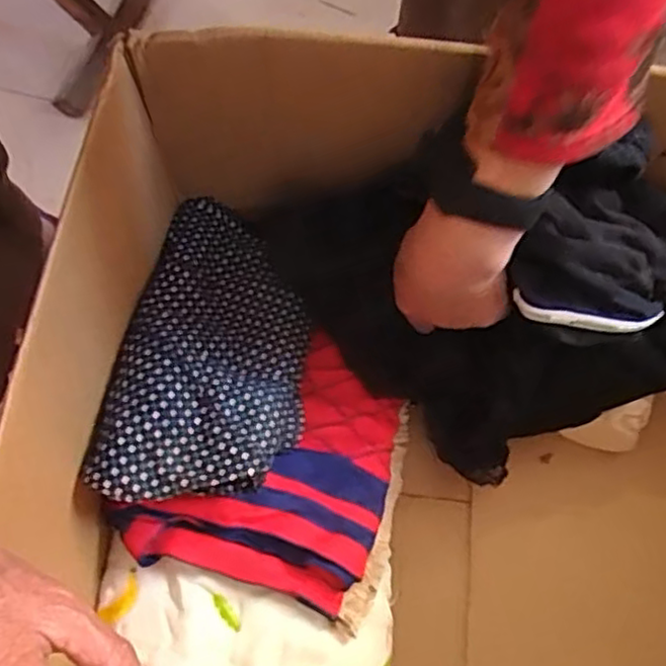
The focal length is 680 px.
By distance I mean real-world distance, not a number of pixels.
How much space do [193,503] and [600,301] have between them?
0.947 ft

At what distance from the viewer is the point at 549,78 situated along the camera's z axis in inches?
11.48

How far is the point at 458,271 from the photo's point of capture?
15.45 inches

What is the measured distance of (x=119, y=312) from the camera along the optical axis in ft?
1.474

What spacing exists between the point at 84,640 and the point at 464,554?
1.197 feet

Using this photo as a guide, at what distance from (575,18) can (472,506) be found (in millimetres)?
406

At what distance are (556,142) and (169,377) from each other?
26.4 cm

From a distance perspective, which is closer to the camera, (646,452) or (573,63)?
(573,63)

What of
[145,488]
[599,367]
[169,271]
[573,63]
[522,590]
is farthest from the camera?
[522,590]

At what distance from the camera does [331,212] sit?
19.90 inches

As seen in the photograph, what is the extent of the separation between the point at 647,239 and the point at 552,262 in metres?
0.074

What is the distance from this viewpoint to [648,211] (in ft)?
1.431

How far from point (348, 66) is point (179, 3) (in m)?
0.469

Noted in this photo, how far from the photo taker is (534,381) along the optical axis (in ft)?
1.531

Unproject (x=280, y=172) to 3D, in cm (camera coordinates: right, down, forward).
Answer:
(-3.7, -11.5, 48.8)

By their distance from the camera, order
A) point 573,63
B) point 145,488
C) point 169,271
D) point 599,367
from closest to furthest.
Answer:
point 573,63 → point 145,488 → point 599,367 → point 169,271

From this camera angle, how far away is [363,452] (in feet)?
1.677

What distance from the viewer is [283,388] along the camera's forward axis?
0.473 metres

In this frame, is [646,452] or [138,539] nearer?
[138,539]

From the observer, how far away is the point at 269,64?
0.412 metres

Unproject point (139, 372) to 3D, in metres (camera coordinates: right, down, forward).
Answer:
(-0.123, 0.025, 0.432)

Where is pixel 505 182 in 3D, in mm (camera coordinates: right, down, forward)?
(87, -76, 343)
